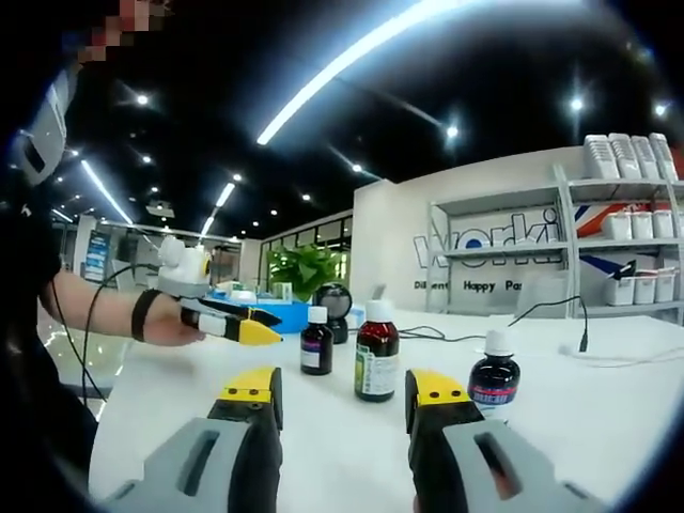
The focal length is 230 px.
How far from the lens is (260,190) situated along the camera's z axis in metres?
4.175

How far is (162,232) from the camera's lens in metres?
5.028

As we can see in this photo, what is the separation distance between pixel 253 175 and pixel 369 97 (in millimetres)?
2565

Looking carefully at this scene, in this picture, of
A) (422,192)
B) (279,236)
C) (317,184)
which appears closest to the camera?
(422,192)

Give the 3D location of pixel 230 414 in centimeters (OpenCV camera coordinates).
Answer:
(-4.4, 5.4, 6.0)

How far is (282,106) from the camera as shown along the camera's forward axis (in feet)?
6.019

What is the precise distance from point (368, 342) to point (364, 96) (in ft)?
8.259

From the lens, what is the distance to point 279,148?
2.872 metres

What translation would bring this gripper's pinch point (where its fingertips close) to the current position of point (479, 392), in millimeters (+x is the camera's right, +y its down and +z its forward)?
(92, 48, 12)

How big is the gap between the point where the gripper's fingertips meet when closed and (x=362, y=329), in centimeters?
11.3

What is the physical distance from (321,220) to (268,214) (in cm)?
137.7

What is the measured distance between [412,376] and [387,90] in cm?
251.5

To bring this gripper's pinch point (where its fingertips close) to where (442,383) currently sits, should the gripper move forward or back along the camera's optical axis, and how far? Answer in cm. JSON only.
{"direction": "back", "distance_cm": 4.3}

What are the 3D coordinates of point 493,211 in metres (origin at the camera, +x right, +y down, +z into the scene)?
(1.687, -0.631, 2.255)

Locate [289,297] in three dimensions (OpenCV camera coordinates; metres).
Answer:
(-0.175, 0.095, 0.622)

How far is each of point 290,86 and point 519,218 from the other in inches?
113.02

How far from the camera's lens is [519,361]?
0.288 meters

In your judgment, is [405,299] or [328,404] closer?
[328,404]

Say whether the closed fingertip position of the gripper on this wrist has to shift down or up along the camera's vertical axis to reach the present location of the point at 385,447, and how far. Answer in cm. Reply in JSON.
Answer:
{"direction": "down", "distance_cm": 9.3}

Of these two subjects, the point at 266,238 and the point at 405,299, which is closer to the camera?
the point at 405,299

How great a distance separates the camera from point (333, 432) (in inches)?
6.32

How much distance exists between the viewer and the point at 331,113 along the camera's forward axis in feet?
7.265

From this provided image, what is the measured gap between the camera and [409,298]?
9.866ft

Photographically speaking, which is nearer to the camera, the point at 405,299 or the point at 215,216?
the point at 405,299

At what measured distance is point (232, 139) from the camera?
8.291ft

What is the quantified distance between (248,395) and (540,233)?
109.08 inches

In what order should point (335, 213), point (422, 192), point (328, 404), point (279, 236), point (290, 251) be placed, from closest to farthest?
point (328, 404) < point (290, 251) < point (422, 192) < point (335, 213) < point (279, 236)
